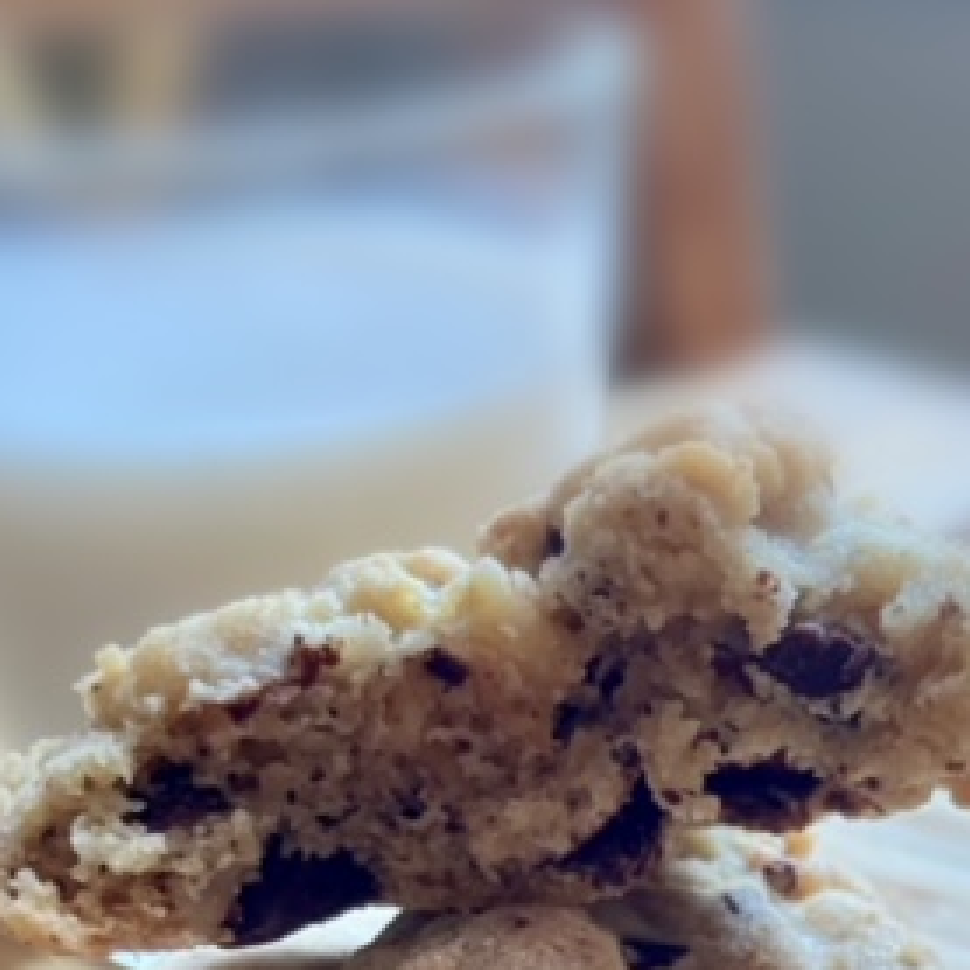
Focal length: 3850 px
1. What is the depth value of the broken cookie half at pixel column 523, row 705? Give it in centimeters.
25.5 centimeters
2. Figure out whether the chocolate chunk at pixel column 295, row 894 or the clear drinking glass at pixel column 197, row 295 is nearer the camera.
The chocolate chunk
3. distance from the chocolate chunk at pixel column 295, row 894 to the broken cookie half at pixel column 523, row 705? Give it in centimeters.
2.1 centimeters
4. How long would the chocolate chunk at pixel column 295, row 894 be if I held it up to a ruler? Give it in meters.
0.010 meters
